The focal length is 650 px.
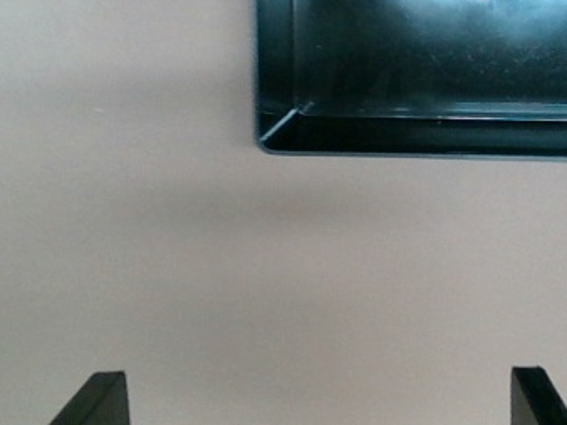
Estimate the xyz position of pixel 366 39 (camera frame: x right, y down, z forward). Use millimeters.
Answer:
(66, -138, 507)

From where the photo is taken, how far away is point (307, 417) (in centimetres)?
61.6

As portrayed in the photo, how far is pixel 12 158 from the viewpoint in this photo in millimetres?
597

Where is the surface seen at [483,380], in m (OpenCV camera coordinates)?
(0.177, 0.147, 0.571)

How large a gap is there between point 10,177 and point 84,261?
0.098 metres

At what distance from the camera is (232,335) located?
1.989ft

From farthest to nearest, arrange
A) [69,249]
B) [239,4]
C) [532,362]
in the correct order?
[69,249], [532,362], [239,4]

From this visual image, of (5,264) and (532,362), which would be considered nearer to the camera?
(532,362)

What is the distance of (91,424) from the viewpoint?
0.139 metres

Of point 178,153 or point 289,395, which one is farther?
point 289,395

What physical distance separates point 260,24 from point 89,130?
0.195 meters

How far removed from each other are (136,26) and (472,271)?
0.347m

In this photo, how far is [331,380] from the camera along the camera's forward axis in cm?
60.1

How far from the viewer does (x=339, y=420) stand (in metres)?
0.611

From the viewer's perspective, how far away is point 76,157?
585 mm

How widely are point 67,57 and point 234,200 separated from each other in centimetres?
18.4

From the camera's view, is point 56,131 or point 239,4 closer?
point 239,4

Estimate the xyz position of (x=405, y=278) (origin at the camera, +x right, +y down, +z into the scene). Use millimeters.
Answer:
(105, 56, 557)

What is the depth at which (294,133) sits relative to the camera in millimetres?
501

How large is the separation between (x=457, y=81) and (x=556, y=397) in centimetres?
40.5

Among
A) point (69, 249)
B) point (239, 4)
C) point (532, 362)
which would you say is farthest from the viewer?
point (69, 249)

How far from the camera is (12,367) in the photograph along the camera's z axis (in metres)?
0.662

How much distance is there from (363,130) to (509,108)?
11.9 centimetres
